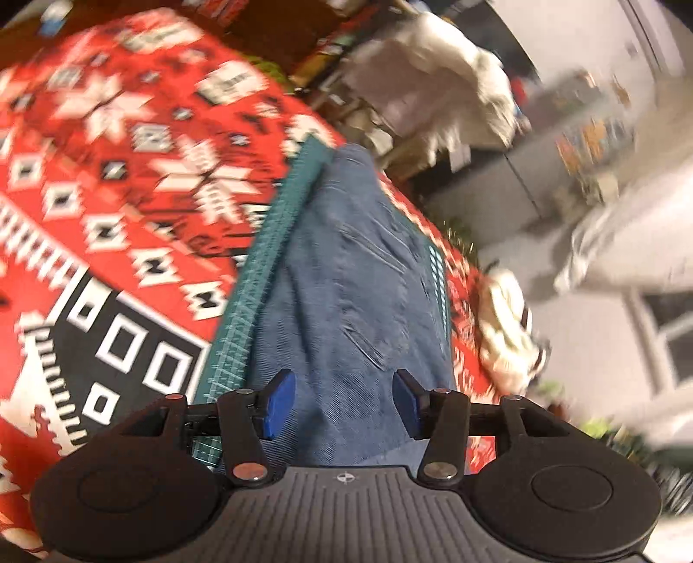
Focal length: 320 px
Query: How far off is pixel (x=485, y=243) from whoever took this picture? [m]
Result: 1.964m.
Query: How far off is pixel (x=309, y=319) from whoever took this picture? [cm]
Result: 24.2cm.
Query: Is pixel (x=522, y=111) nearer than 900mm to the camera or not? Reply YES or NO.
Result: NO.
